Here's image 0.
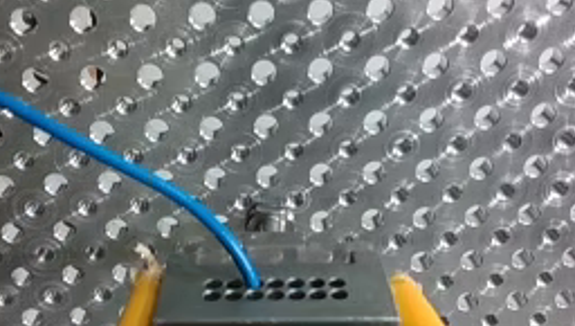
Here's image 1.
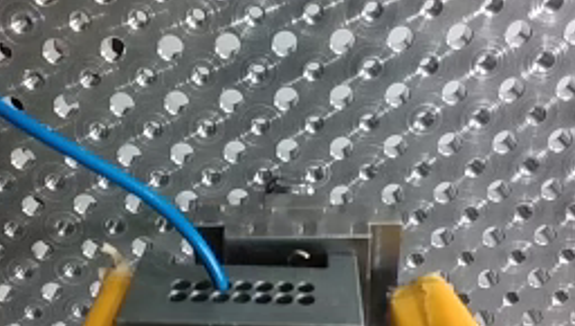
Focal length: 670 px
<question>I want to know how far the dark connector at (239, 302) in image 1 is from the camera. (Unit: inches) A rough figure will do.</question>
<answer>~6 inches</answer>
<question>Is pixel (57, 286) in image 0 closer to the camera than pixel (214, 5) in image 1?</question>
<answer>No</answer>
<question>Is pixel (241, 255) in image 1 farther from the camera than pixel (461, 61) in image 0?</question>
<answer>No</answer>
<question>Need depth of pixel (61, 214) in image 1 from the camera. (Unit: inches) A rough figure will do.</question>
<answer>~10 inches</answer>
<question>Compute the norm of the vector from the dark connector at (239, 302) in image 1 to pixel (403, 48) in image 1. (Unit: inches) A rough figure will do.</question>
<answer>~5 inches</answer>
